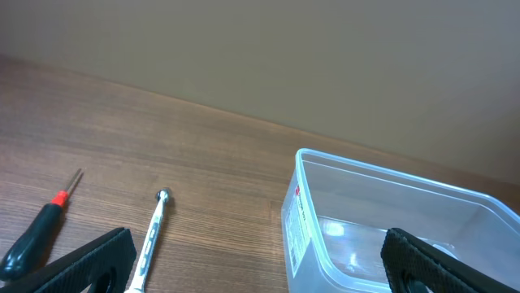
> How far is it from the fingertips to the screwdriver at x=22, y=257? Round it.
23 centimeters
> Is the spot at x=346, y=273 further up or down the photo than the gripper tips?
down
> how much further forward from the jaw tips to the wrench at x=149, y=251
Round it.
11 centimeters
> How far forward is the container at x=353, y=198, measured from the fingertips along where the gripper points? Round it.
23 centimeters
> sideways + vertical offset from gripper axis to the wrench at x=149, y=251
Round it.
left 11 centimeters, then down 13 centimeters
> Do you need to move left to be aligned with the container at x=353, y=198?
no
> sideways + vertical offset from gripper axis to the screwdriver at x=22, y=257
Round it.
left 19 centimeters, then down 10 centimeters
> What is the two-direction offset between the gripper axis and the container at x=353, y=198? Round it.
right 13 centimeters, then down 16 centimeters
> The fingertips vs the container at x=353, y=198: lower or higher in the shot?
lower
